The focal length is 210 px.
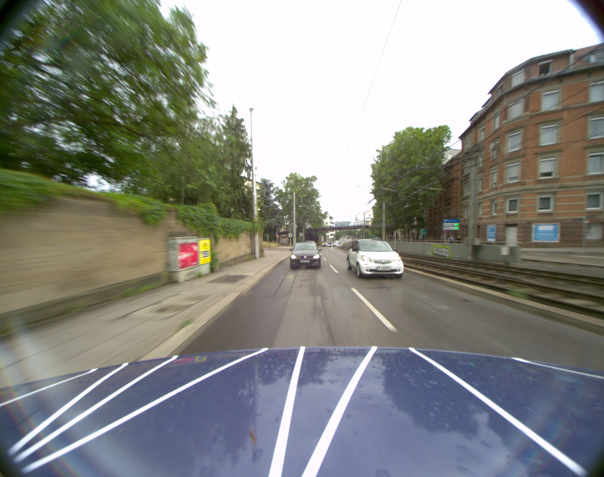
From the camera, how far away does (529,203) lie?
2214 cm

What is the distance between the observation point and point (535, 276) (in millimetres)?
9403

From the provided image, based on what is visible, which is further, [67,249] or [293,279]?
[293,279]

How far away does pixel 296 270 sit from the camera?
11322 millimetres

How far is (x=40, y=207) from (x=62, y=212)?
36cm

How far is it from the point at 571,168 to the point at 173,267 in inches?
1347

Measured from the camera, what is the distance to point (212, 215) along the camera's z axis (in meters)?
9.11

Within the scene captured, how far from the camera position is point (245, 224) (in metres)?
13.9

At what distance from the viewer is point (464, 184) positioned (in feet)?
110

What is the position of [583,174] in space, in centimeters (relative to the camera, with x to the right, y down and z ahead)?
(2678, -636, 2030)

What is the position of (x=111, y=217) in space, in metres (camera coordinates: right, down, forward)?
(-4.40, -0.53, 4.87)

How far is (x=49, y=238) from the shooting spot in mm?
3788

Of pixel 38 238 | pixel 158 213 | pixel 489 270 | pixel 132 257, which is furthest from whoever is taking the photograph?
pixel 489 270

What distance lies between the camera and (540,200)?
72.9 feet

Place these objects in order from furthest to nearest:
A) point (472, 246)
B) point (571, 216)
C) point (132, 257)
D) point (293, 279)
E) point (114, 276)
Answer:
point (571, 216), point (472, 246), point (293, 279), point (132, 257), point (114, 276)

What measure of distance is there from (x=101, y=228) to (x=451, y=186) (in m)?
47.7

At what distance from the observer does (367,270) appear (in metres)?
9.10

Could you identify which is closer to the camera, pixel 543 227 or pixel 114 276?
pixel 114 276

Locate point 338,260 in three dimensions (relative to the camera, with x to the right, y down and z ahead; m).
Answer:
(2.68, 1.49, 16.10)

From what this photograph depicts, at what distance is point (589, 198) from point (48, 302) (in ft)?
121

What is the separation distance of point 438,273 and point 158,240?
1213 cm

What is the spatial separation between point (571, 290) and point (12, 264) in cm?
1355

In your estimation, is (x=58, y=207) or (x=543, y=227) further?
(x=543, y=227)
